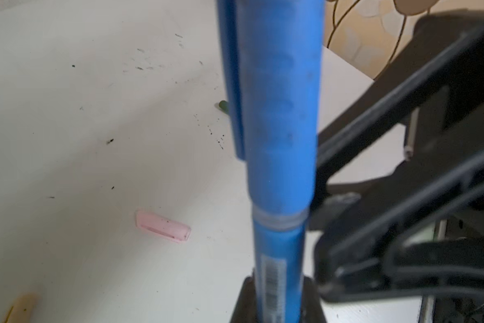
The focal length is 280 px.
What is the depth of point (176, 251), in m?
0.291
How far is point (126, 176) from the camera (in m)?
0.317
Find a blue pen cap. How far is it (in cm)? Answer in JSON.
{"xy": [273, 61], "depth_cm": 3.7}
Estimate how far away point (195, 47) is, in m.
0.466
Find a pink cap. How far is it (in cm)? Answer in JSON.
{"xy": [163, 226], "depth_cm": 29.5}
